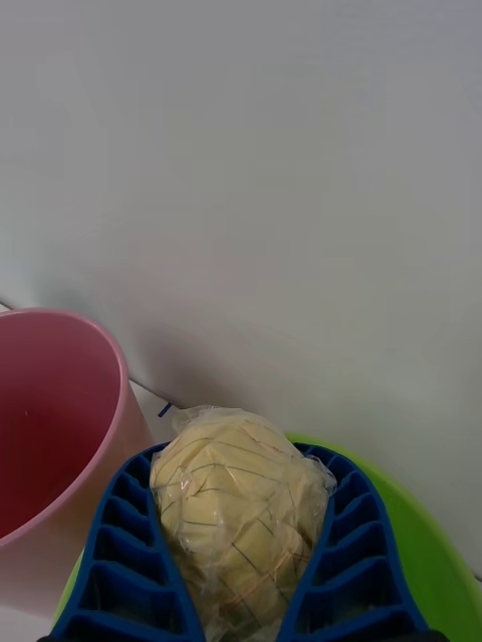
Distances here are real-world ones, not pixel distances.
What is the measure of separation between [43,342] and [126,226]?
4.55 inches

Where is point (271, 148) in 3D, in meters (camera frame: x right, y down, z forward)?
(0.019, -0.098, 0.219)

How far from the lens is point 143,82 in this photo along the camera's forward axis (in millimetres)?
239

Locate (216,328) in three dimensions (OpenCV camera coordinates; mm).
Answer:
(-18, 4, 347)

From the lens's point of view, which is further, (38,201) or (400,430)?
(38,201)

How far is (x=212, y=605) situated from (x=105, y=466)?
0.125 m

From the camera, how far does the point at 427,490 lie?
0.319m

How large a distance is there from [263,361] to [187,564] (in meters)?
0.246

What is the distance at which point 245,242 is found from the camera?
270 mm

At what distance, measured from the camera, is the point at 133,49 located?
230 mm

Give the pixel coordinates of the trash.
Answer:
(239, 516)

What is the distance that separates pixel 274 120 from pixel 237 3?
5.4cm

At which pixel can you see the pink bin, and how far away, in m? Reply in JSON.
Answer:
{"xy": [49, 442], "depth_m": 0.355}

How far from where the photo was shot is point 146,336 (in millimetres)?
427

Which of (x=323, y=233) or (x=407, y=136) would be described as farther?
(x=323, y=233)

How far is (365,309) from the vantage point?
24.8 cm

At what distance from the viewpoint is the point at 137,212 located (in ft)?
1.030

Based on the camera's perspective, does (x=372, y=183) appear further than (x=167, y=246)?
No

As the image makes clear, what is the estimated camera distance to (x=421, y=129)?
0.175m
